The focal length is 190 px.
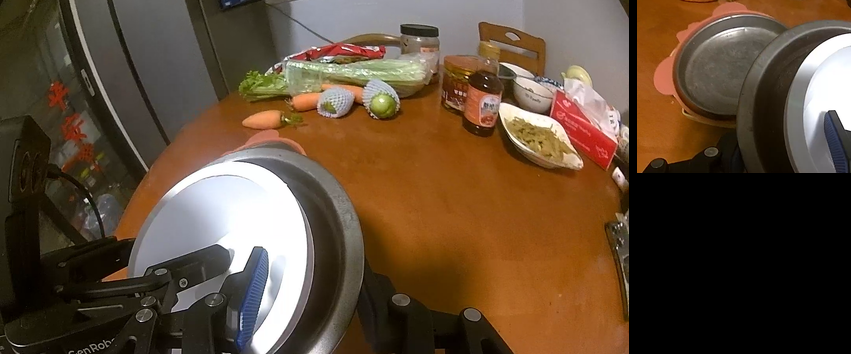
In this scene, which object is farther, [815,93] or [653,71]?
[653,71]

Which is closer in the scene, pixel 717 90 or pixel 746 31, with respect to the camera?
pixel 717 90

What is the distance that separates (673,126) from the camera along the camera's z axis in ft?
0.664

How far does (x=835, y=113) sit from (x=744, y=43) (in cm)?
15.8

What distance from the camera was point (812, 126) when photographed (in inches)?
4.12

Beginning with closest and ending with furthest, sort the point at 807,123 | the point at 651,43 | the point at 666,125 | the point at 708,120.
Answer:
the point at 807,123 → the point at 708,120 → the point at 666,125 → the point at 651,43

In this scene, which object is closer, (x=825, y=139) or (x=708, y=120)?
(x=825, y=139)

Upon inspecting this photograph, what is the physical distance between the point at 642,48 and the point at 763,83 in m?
0.240

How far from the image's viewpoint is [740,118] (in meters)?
0.094

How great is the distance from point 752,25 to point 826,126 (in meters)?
0.174

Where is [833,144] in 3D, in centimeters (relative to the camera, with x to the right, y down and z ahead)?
(4.6, 3.2, 8.9)

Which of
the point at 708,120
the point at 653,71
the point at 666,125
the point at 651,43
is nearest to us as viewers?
the point at 708,120

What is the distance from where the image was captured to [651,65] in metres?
0.247

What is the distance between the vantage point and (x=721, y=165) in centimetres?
8.0

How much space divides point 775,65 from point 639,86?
199 millimetres

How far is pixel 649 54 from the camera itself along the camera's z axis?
258 millimetres

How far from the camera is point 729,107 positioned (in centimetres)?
18.8

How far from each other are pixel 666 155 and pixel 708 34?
15.4 cm

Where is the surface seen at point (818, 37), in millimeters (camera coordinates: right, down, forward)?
(50, -34, 119)

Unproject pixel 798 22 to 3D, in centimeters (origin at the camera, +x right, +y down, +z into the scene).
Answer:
(9.8, -11.9, 32.4)

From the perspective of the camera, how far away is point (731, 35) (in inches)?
9.54

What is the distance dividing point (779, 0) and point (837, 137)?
34.8 centimetres

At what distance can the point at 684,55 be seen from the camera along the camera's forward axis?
21.7 cm
